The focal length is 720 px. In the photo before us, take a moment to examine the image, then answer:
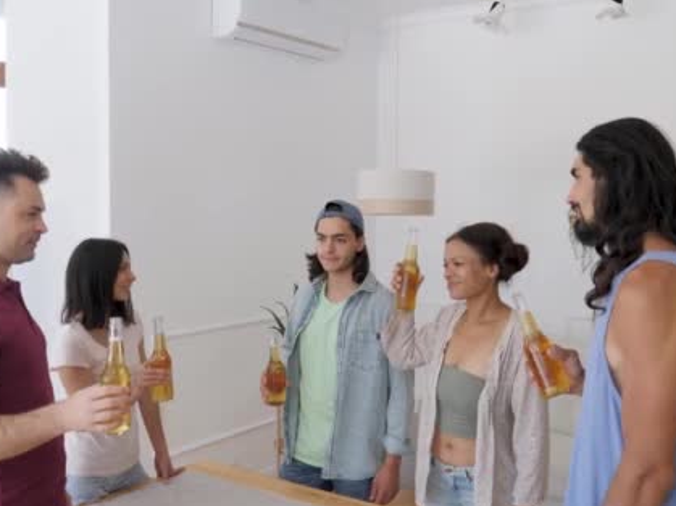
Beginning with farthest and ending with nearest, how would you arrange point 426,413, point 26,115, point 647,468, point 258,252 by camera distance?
1. point 258,252
2. point 26,115
3. point 426,413
4. point 647,468

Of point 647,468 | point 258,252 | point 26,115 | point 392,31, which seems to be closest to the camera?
point 647,468

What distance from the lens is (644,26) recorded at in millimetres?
3885

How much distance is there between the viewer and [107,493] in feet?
6.39

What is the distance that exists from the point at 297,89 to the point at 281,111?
0.21 meters

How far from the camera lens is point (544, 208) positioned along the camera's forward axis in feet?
13.8

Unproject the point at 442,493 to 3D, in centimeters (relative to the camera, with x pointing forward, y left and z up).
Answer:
(206, -30, -69)

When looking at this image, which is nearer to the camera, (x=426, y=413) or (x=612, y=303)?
(x=612, y=303)

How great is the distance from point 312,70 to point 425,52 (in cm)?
84

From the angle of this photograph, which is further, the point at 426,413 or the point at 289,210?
the point at 289,210

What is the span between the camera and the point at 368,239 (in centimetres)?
479

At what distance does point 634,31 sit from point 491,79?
0.84 meters

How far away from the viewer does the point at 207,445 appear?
352cm

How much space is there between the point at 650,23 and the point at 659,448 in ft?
11.0

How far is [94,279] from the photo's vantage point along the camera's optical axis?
6.71 ft

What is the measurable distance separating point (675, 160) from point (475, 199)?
319cm

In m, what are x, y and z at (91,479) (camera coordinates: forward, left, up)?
(1.97, 0.68, -0.62)

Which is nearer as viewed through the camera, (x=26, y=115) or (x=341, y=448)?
(x=341, y=448)

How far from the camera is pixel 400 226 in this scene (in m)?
4.74

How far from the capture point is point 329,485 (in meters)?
2.32

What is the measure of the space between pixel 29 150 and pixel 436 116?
249cm

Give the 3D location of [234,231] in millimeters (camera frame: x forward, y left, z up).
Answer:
(3686, 531, 112)

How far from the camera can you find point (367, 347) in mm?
2291
